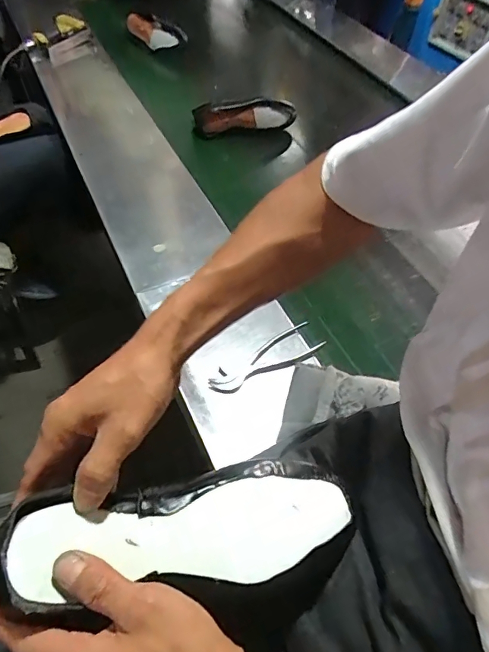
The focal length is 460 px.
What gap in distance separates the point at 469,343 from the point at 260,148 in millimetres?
1042

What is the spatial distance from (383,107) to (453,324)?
68.22 inches

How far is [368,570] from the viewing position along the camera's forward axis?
0.39 m

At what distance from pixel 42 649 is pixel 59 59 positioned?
1565mm

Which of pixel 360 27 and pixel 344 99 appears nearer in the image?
pixel 344 99

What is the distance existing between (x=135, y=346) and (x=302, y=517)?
0.20 meters

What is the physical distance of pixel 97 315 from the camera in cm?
157.7

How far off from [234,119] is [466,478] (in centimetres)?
107.3

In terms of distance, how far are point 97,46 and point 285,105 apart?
0.71 meters

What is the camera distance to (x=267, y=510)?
380 millimetres

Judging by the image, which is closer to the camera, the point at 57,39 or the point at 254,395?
the point at 254,395

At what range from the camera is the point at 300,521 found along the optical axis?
0.39m

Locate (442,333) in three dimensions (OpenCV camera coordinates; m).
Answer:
(0.163, 0.006, 0.387)

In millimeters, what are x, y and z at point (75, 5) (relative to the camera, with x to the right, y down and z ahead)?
(-697, -1316, 1860)

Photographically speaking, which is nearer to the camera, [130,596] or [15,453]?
[130,596]

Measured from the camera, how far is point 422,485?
1.230 feet

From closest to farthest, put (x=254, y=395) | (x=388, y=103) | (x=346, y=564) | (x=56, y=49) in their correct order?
1. (x=346, y=564)
2. (x=254, y=395)
3. (x=56, y=49)
4. (x=388, y=103)

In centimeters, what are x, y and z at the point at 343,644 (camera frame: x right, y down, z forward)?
(7.8, 25.1, 37.6)

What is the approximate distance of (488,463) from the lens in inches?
12.51

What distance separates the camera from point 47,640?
285 mm

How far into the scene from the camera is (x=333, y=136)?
1.88 m

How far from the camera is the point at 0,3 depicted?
61.71 inches

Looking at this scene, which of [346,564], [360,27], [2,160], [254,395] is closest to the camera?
[346,564]
